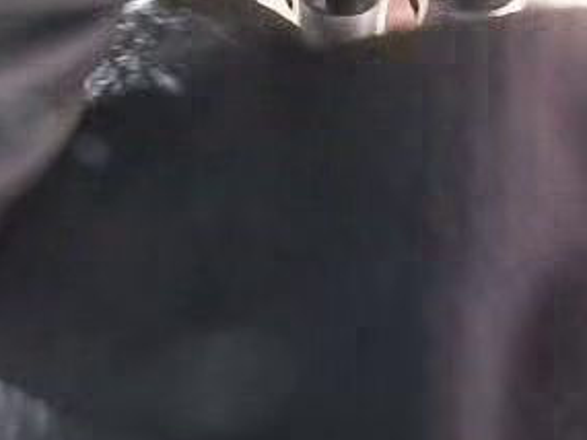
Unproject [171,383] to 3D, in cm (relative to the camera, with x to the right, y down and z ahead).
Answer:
(-1.2, 1.6, 6.1)

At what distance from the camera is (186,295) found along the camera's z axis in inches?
2.59

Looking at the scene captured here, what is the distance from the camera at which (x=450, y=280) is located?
0.206 ft

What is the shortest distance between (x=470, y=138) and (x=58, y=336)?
4.7cm

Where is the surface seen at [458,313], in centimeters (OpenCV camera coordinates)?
(1.5, 0.9, 6.2)

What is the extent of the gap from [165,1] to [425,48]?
0.044m

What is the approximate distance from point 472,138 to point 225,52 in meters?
0.030

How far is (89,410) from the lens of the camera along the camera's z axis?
0.061 metres

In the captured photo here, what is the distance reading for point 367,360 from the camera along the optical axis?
0.198ft

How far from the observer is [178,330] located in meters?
0.064

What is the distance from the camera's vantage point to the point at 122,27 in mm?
82

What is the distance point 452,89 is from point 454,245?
0.018m

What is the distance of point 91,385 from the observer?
62 millimetres

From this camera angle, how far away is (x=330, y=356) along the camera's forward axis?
0.201ft

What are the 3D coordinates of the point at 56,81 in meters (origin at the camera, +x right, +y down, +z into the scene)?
(-0.022, -0.013, 0.061)

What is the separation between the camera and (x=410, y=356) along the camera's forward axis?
60 mm
